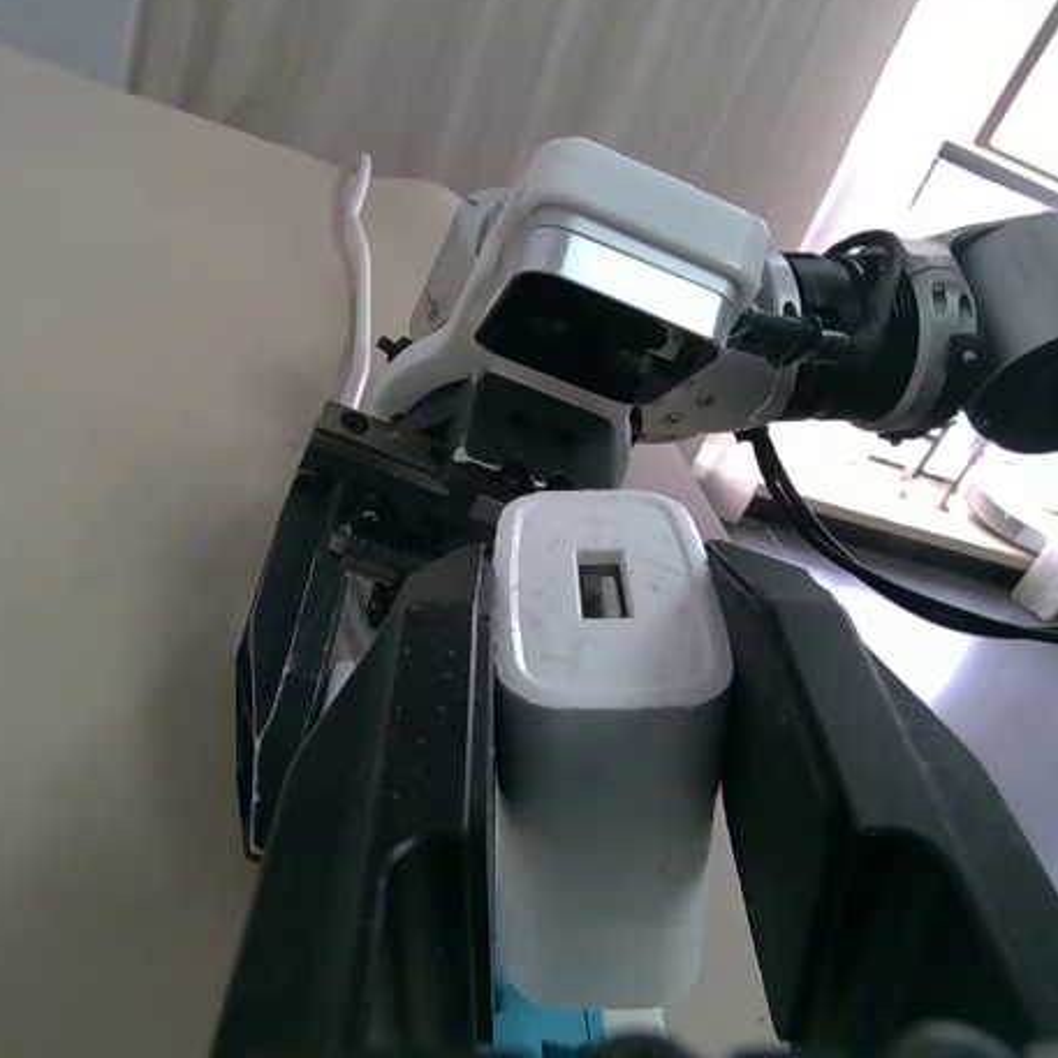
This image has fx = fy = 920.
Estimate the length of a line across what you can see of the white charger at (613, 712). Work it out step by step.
Real size ≈ 5.7 cm
Endpoints: (608, 492), (620, 1006)
Size in the image = √((620 − 608)² + (1006 − 492)²) = 514 px
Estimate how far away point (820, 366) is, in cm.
27.3
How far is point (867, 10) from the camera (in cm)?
119.8
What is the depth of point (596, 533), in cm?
9.6
